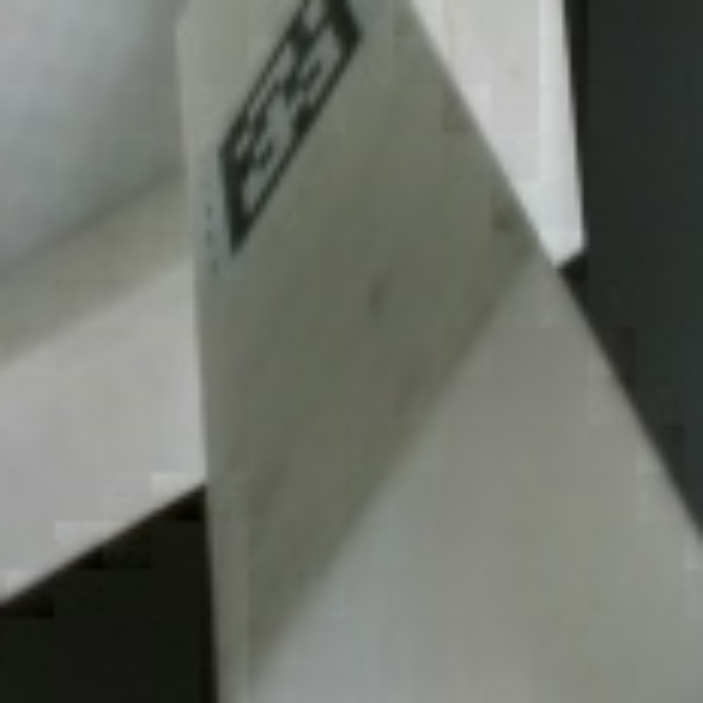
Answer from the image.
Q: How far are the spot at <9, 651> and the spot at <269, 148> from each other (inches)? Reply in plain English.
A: Close to 5.5 in.
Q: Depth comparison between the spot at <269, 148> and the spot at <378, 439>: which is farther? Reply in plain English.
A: The spot at <269, 148> is the farther one.
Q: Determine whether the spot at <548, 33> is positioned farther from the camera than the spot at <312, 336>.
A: yes
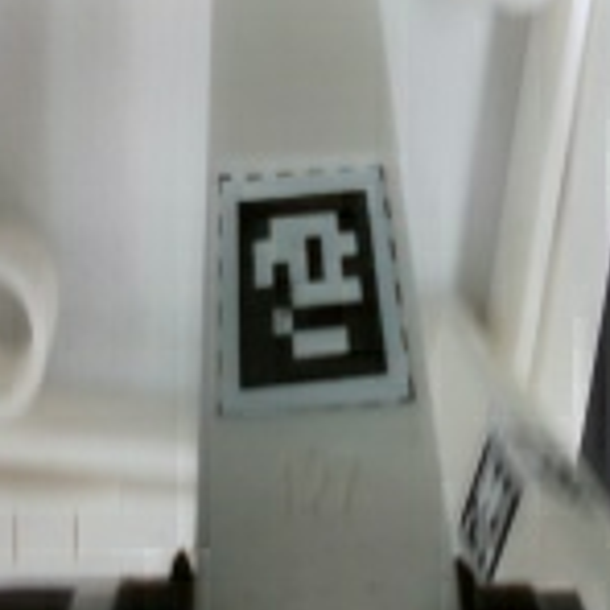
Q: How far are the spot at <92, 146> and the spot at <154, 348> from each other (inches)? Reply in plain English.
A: Close to 1.9 in.
